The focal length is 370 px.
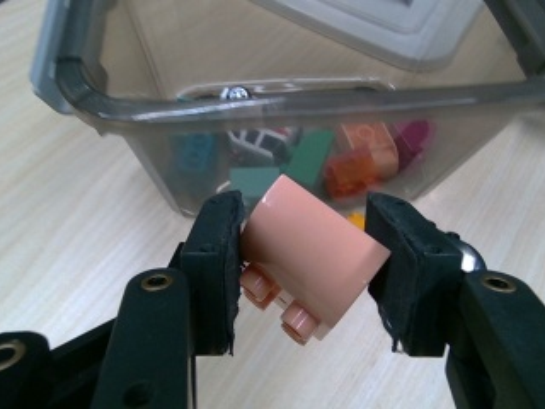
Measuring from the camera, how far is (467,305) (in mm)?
69

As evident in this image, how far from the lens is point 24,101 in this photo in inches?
11.94

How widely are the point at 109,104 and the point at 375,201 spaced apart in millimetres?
104

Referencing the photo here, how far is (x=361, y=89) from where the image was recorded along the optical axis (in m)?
0.324

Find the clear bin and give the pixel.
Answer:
(319, 99)

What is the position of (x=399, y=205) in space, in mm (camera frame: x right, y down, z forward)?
(33, 0, 97)

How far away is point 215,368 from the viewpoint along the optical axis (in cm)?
21.6

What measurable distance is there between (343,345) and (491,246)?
0.131 meters

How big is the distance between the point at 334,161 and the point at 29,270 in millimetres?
206

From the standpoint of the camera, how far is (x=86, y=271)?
0.786 feet

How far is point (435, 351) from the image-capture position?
0.259ft

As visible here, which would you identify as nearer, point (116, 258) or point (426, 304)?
point (426, 304)

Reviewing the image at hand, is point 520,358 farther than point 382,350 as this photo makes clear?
No

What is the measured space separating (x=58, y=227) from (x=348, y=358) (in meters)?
0.210

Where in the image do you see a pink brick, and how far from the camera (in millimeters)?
(310,251), 90 millimeters

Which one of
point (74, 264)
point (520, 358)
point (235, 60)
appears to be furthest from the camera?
point (235, 60)

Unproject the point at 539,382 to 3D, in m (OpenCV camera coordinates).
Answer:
(0.035, 0.023, 0.048)

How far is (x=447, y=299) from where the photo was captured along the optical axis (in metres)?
0.075

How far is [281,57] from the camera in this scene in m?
0.341
